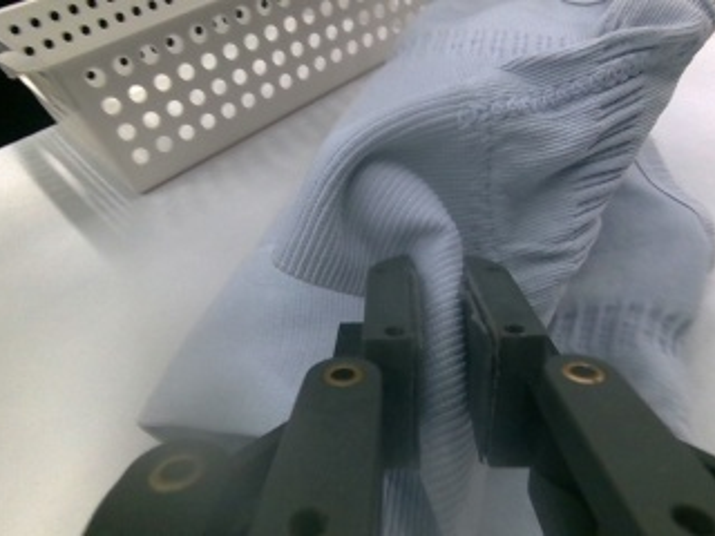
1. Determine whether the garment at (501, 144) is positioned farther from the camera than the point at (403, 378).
yes
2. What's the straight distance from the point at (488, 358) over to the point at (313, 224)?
~58 mm
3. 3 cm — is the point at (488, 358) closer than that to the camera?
no
